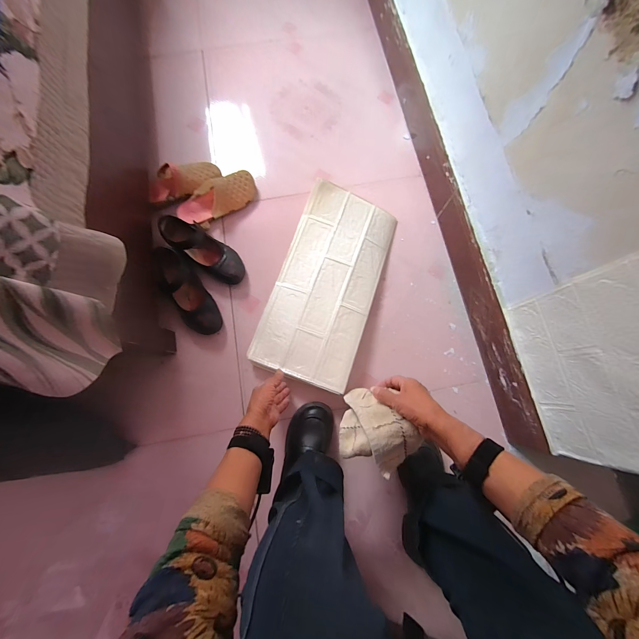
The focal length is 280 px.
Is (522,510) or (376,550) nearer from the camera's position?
(522,510)

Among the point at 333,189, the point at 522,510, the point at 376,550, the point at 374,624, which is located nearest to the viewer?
the point at 374,624

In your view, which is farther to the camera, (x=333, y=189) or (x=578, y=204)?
(x=333, y=189)

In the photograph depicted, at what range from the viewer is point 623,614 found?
216mm

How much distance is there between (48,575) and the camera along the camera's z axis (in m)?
0.57

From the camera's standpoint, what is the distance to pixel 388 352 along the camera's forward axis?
27.69 inches

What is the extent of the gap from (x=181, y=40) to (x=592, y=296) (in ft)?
4.35

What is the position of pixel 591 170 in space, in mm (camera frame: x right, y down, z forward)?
(378, -207, 385)

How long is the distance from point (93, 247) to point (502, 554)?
64.5 centimetres

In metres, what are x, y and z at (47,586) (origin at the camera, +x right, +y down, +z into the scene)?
(-0.556, 0.544, 0.565)

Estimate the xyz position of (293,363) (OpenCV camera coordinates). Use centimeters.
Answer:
(-6.1, 10.3, 64.5)

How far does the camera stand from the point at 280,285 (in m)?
0.69

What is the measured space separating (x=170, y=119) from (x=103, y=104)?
0.20 meters

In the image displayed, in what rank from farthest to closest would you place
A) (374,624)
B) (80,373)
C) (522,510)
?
(80,373), (522,510), (374,624)

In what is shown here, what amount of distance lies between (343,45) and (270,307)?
3.015ft

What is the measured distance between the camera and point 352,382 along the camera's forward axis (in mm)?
657

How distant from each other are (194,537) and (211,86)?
1.17 metres

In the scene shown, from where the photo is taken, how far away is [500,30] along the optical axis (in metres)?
0.48

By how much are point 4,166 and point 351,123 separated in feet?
2.70

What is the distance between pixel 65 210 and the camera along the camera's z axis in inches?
16.57

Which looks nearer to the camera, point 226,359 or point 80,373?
point 80,373

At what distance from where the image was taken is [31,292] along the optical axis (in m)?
0.30

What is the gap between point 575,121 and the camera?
1.286 ft
